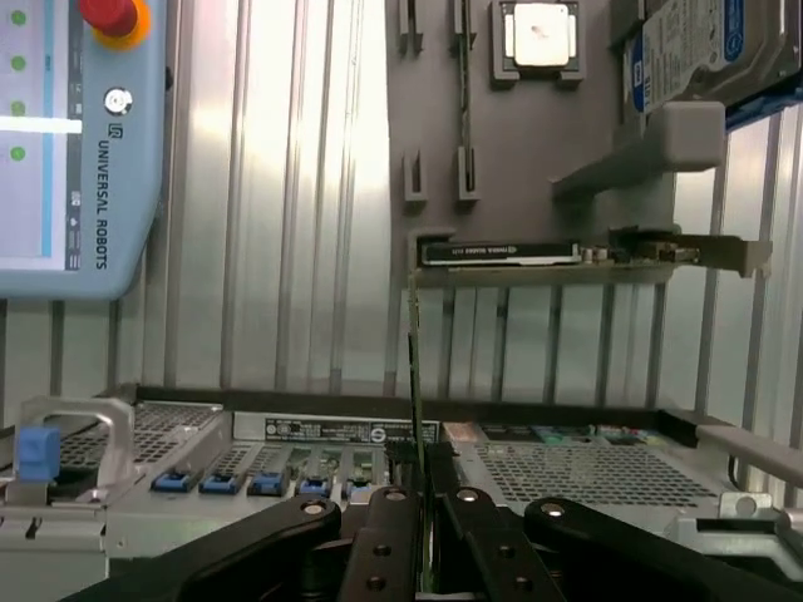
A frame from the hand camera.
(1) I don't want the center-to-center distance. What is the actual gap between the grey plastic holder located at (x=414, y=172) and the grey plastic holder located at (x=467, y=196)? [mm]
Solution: ~20 mm
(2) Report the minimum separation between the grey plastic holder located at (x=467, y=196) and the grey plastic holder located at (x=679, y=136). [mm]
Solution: ~53 mm
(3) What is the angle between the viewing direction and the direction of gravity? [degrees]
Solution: ~4°
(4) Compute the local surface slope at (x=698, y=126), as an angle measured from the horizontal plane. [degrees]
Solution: ~2°
